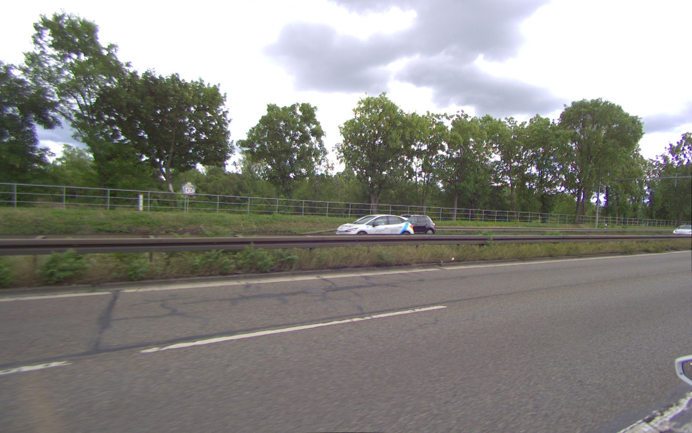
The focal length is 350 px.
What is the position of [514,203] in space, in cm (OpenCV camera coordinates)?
(2531, -230, 5431)

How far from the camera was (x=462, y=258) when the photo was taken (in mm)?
12006

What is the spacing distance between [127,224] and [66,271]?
14065 mm

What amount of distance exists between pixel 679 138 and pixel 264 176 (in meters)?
73.4

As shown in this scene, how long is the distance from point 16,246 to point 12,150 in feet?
69.7

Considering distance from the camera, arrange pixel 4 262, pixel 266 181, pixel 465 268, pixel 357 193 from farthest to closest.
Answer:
pixel 357 193 > pixel 266 181 > pixel 465 268 > pixel 4 262

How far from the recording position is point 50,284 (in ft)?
21.4

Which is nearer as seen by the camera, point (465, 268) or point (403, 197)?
point (465, 268)

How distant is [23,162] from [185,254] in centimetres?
2137

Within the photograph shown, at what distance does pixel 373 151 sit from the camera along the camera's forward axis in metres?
32.9

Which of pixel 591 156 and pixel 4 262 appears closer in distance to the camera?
pixel 4 262

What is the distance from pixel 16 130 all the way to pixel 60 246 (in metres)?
21.2

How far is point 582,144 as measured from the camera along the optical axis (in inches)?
1650

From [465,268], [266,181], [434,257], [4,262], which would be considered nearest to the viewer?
[4,262]

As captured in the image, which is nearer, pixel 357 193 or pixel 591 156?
pixel 357 193

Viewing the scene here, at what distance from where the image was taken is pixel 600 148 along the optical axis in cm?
3974

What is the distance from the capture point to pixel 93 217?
18983 mm

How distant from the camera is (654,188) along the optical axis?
74.6m

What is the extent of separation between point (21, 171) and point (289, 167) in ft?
56.9

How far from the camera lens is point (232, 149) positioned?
96.6 feet

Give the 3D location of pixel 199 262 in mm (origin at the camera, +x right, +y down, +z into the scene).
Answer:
(-3389, 948, 8057)

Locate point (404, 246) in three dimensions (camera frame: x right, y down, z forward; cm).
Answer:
(182, 85, 1154)

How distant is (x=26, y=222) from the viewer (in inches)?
674
